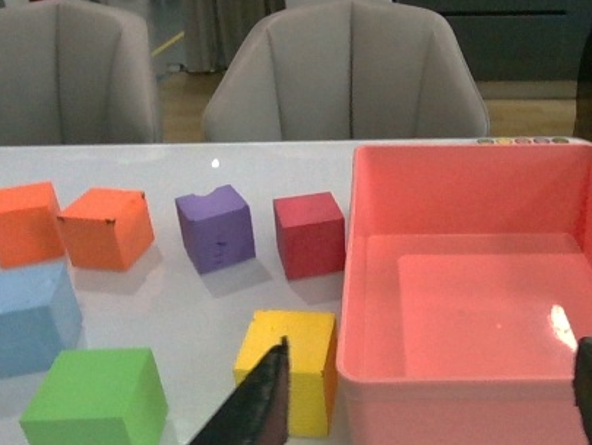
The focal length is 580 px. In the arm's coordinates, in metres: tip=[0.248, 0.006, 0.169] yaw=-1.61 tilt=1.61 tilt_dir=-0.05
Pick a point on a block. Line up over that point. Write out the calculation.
Block: pixel (92, 420)
Going straight down, the gripper lands: below the picture
Error right in the picture ≈ -0.172 m
Error up in the picture ≈ 0.171 m
Picture right, in the arm's axes = (cos(yaw), sin(yaw)) = (cos(-1.61), sin(-1.61)) = (-0.039, -0.999)
Picture up, in the arm's axes = (-sin(yaw), cos(yaw)) = (0.999, -0.039)
Move = error right × picture right + error up × picture up = -0.172 × (-0.039, -0.999) + 0.171 × (0.999, -0.039) = (0.178, 0.165) m
Goal = tip + move = (0.248, 0.006) + (0.178, 0.165) = (0.426, 0.171) m
Length of the move = √(0.178² + 0.165²) = 0.243 m
Lined up before the move (within 0.02 m)? 0.243 ≥ 0.02, so no
